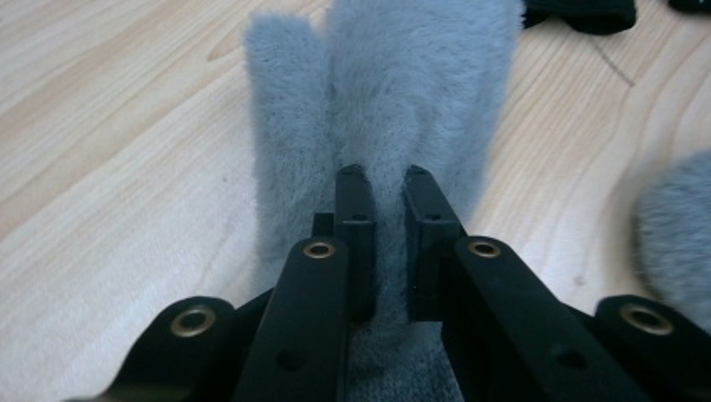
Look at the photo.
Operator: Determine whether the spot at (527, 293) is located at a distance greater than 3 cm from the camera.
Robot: yes
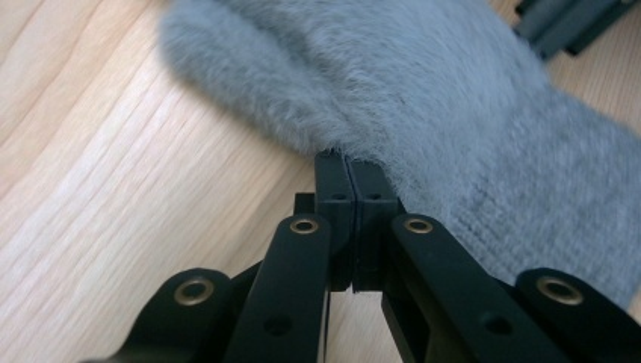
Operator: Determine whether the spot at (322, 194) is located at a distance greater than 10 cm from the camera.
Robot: no
